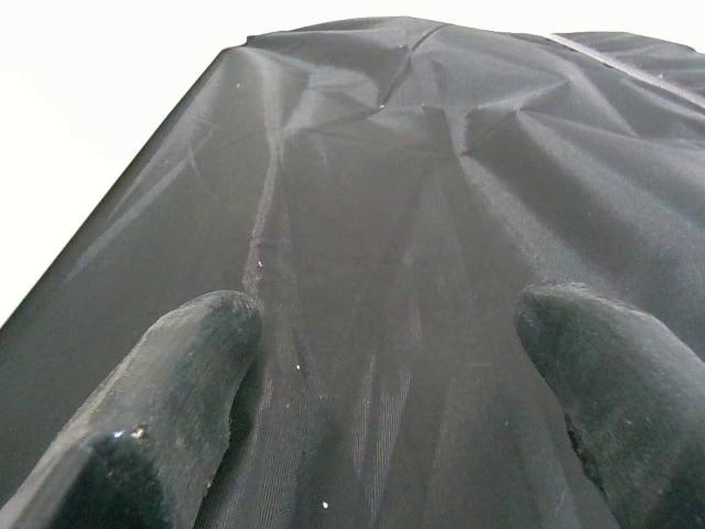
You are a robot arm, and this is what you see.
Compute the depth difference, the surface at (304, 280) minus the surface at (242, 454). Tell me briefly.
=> 5.6 centimetres farther.
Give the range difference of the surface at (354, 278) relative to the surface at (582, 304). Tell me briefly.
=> It's 7.4 centimetres farther away.
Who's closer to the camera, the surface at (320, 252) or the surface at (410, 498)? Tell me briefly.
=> The surface at (410, 498) sits closer.
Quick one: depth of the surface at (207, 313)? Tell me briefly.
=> Depth: 8.1 centimetres.
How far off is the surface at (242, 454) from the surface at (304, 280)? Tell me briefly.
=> It's about 6.7 centimetres.
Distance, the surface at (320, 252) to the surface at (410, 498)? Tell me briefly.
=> It comes to 8.8 centimetres.
